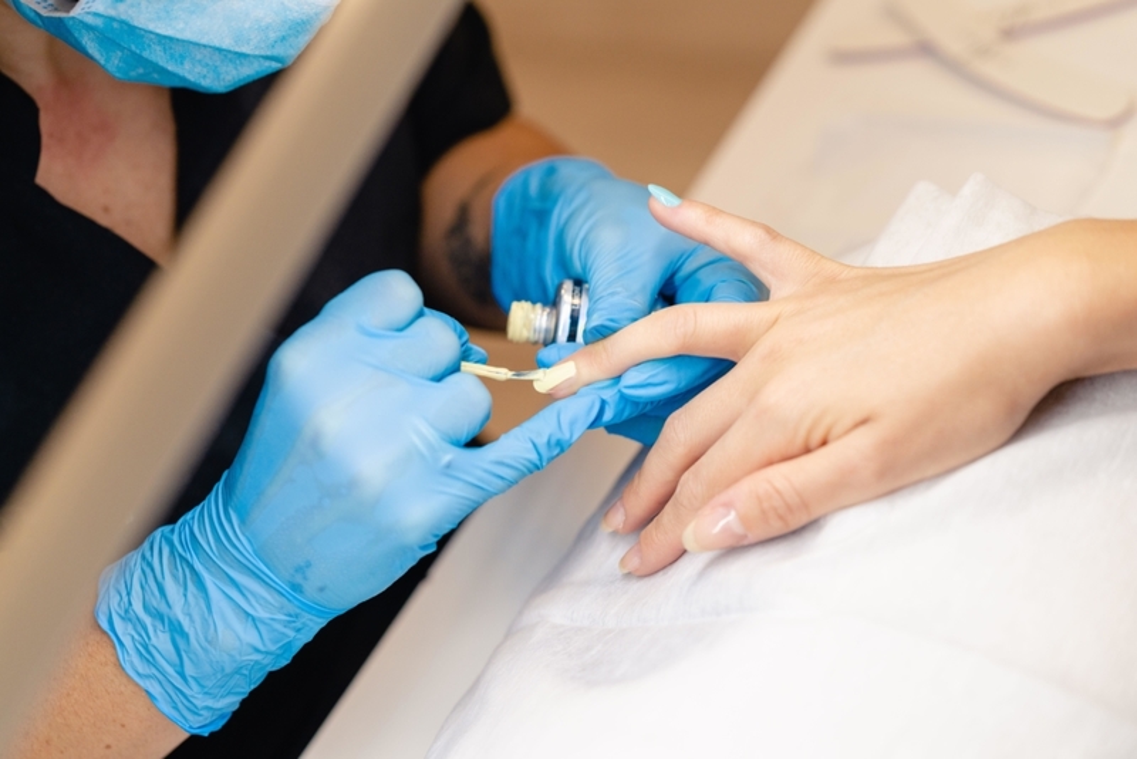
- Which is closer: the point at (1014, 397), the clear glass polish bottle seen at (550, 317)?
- the point at (1014, 397)
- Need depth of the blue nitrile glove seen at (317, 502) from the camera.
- 398 mm
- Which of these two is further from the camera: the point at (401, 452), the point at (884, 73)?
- the point at (884, 73)
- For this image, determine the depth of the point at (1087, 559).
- 363 mm
